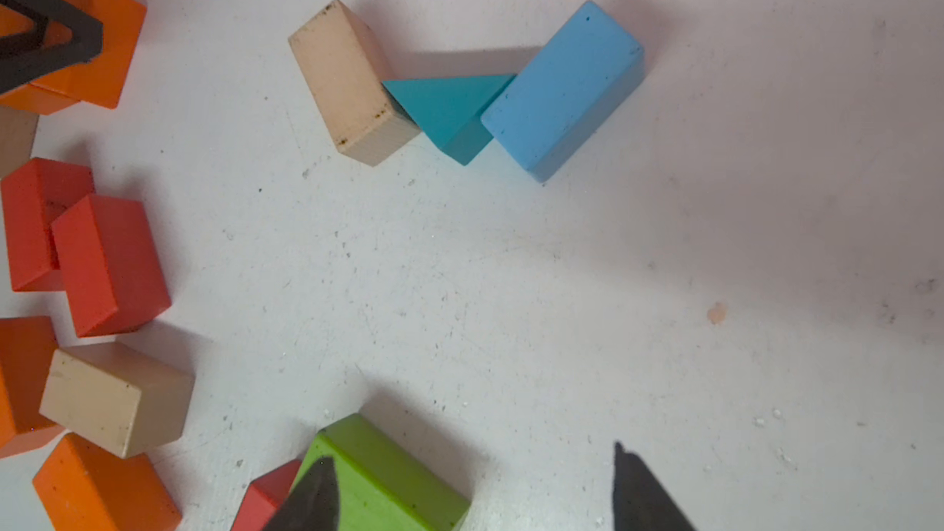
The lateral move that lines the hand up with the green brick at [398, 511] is 0.03 meters to the left.
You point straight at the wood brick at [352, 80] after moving 0.06 meters to the left and 0.03 meters up.
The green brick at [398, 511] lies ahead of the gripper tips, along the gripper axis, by 0.05 meters.
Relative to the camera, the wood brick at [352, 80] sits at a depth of 0.22 meters.
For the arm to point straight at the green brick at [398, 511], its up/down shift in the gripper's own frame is 0.09 meters down.
